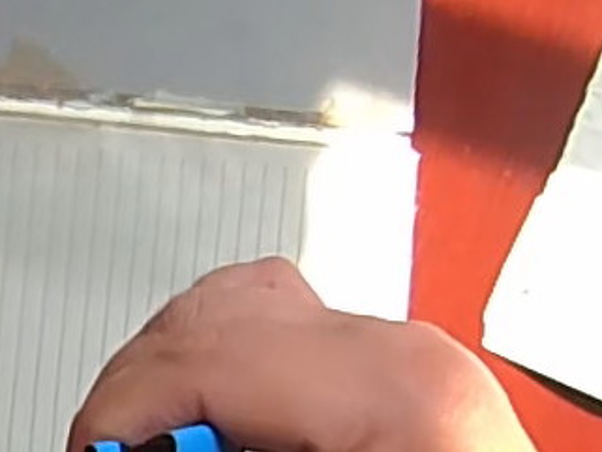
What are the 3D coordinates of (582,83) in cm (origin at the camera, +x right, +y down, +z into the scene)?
(11.4, -5.9, 46.4)

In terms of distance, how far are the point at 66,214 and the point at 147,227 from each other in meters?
0.03

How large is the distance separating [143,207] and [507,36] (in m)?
0.17

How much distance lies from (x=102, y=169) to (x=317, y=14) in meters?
0.11

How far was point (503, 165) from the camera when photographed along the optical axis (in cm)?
45.8

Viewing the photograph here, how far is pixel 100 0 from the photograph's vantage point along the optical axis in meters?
0.42

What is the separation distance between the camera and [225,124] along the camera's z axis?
0.43m

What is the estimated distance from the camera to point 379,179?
43.4cm

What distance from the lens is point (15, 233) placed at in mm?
405

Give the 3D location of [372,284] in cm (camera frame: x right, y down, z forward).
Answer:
(2.7, 2.2, 43.3)

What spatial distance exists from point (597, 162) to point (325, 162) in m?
0.11

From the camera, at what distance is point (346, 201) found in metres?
0.43

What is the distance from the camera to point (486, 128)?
1.498ft

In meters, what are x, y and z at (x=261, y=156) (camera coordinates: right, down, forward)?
(-0.015, -0.027, 0.425)

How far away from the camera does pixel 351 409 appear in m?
0.20

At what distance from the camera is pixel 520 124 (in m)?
0.46

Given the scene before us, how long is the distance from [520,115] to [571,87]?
0.02 metres
